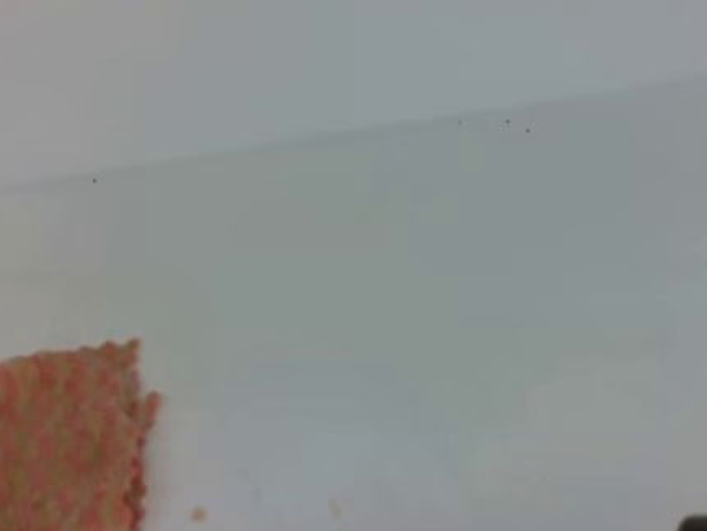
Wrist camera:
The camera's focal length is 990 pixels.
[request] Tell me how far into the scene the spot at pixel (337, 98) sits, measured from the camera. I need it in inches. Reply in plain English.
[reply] Looking through the camera, the spot at pixel (337, 98) is about 22.7 inches away.
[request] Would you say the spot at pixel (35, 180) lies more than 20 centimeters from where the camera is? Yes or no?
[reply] Yes
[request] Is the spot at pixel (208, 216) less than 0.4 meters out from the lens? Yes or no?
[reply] No
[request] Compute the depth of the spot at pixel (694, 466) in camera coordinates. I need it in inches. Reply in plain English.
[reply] The camera is separated from the spot at pixel (694, 466) by 13.2 inches.
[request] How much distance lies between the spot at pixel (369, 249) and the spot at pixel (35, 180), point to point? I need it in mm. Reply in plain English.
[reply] Between the spot at pixel (369, 249) and the spot at pixel (35, 180), the distance is 220 millimeters.
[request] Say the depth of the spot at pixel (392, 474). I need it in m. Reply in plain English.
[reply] In this image, the depth of the spot at pixel (392, 474) is roughly 0.346 meters.
